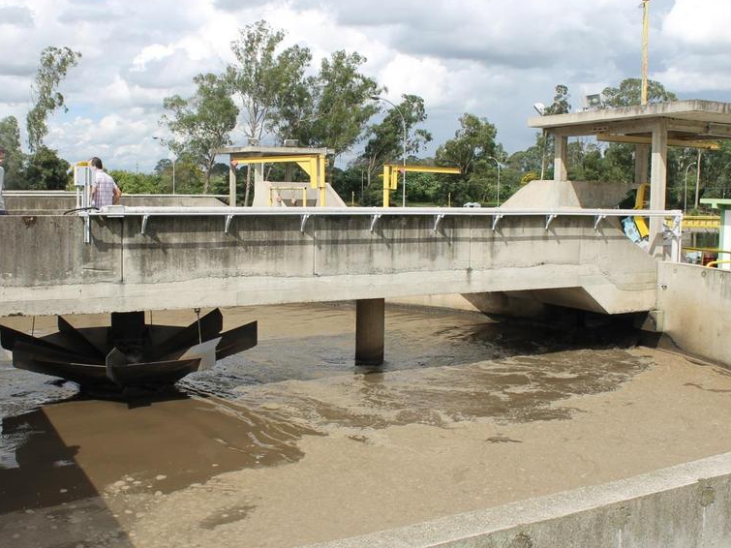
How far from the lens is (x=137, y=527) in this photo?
7.63 m

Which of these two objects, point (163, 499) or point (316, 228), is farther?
point (316, 228)

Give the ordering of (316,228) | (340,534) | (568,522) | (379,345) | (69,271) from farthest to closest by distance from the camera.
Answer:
(379,345) > (316,228) > (69,271) > (340,534) > (568,522)

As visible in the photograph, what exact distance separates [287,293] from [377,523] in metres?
5.04

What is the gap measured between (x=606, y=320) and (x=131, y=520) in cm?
1322

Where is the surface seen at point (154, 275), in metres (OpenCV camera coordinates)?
(-3.08, 0.02, 10.97)

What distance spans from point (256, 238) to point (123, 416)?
3.35 m

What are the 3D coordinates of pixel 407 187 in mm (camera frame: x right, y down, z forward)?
(2920, -6141, 54169)

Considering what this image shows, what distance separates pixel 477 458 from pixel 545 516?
6.99 metres

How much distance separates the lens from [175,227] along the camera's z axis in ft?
36.5

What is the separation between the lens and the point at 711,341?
50.9 ft

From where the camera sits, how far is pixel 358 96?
49037 mm

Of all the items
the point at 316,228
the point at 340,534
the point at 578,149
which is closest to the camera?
the point at 340,534

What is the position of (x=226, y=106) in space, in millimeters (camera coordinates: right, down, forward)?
(-8645, -10421, 46629)

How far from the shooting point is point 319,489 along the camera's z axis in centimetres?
880

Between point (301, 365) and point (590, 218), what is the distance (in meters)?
6.44

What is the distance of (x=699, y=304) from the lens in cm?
1577

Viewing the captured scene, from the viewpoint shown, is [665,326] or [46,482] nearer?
[46,482]

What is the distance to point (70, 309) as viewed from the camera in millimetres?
10393

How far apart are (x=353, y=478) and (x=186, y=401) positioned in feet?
13.5

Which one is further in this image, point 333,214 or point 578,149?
point 578,149

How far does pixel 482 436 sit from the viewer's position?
1099cm

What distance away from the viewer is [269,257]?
471 inches
